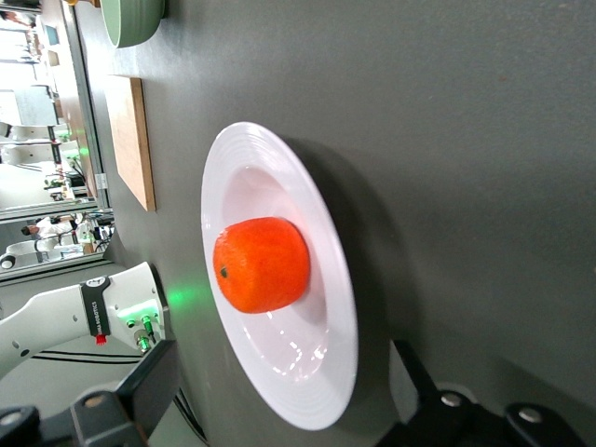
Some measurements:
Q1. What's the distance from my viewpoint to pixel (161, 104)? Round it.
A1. 20 in

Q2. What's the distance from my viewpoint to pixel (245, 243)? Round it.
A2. 9 in

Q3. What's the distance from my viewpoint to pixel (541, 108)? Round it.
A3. 5 in

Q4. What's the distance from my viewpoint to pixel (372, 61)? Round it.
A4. 7 in

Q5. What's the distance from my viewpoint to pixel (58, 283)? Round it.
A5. 48 in

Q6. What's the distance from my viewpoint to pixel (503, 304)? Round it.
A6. 6 in

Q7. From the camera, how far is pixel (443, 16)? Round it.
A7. 6 in

